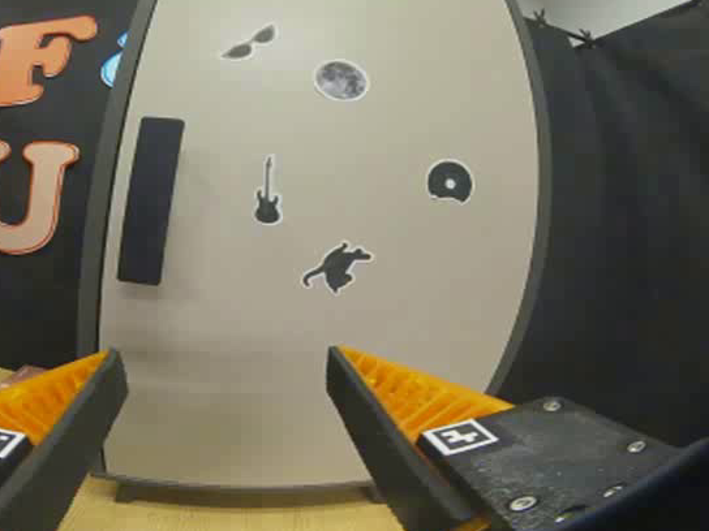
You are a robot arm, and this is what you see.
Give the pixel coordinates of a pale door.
325,237
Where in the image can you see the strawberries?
I can't spot any strawberries.
